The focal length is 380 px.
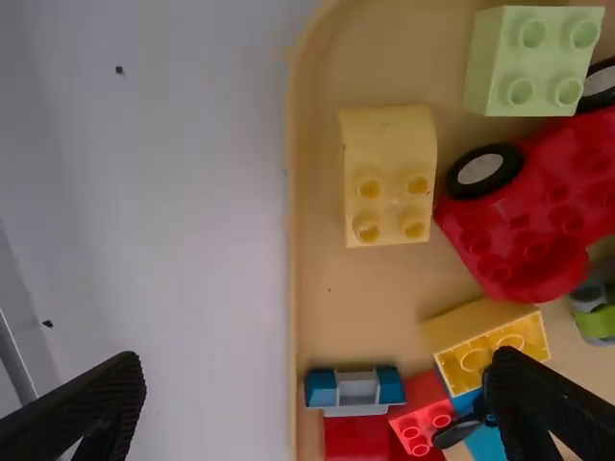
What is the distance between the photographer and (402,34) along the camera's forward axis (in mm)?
129

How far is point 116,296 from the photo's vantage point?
165 mm

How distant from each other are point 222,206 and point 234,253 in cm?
2.2

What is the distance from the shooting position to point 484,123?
0.477ft

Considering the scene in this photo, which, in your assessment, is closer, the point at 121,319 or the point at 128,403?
the point at 128,403

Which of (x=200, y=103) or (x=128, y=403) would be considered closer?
(x=128, y=403)

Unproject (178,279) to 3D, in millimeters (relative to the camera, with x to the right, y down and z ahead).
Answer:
(-60, 20, 164)

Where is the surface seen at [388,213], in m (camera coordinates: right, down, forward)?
(0.026, -0.007, 0.132)

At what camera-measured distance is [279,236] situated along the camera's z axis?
0.526 ft

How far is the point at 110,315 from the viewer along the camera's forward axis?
16.9 cm

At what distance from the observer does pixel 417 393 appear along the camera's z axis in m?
0.193

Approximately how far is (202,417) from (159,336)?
0.192 ft

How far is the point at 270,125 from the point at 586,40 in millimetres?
106

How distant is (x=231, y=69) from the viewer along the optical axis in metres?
0.131

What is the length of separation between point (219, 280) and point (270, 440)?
0.365 ft

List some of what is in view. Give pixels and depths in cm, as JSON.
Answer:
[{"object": "tan tray", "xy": [295, 270], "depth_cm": 16.0}, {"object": "red wheeled chassis", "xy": [577, 163], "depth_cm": 13.0}, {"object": "pale yellow sloped brick", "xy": [389, 177], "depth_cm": 12.7}]

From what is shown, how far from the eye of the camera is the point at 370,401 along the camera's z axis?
0.613 feet

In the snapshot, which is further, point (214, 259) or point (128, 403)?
point (214, 259)
